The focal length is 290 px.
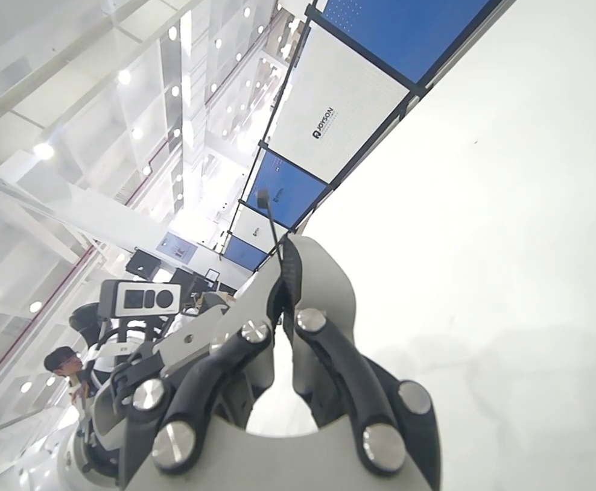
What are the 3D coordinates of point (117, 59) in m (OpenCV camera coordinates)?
(-3.635, -3.772, 5.541)

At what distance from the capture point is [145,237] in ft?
17.482

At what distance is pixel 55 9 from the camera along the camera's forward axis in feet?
16.000

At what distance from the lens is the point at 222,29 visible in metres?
7.565

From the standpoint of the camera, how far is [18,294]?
5.849 metres

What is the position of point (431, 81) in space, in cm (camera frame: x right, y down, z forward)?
(104.8, -128.2, 222.9)

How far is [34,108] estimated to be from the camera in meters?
4.808

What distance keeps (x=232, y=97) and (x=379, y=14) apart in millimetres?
6971

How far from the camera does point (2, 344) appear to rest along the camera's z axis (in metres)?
5.755

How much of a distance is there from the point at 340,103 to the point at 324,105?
0.480 feet

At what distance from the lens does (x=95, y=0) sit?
17.575ft

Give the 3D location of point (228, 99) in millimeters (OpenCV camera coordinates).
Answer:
(-1954, -4190, 7889)

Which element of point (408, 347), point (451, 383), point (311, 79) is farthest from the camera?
point (311, 79)

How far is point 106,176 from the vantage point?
6551mm

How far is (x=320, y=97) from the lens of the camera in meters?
2.550

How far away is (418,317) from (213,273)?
18.527 ft

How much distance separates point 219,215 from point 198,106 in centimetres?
311.3

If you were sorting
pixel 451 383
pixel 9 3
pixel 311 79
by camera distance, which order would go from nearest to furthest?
pixel 451 383
pixel 311 79
pixel 9 3

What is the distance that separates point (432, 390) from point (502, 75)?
0.306m

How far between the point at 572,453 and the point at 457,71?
441 mm

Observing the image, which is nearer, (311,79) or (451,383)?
(451,383)

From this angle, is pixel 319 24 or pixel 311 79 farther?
pixel 311 79

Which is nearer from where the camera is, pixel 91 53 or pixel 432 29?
pixel 432 29
